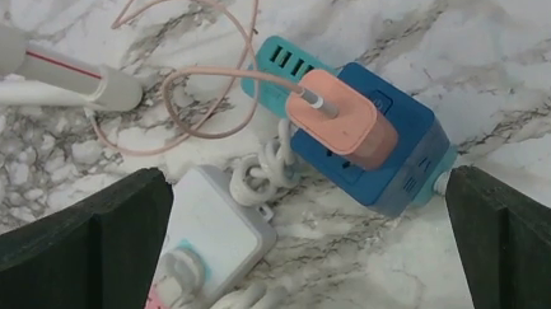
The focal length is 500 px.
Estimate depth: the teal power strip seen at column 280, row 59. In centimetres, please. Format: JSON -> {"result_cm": 36.3}
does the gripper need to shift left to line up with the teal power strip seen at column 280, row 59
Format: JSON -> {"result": true}
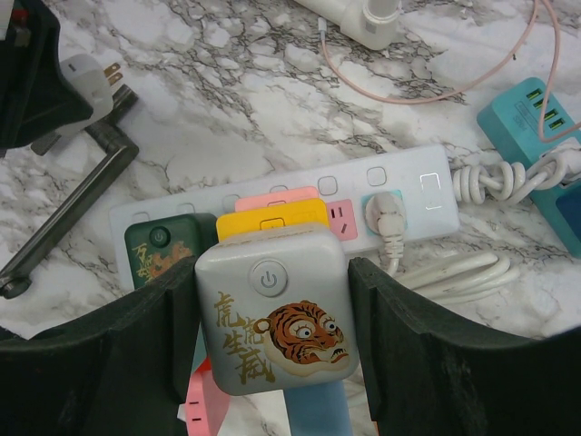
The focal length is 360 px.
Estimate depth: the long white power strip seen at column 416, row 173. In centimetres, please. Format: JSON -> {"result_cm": 29.5}
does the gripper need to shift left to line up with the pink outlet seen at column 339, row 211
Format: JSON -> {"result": false}
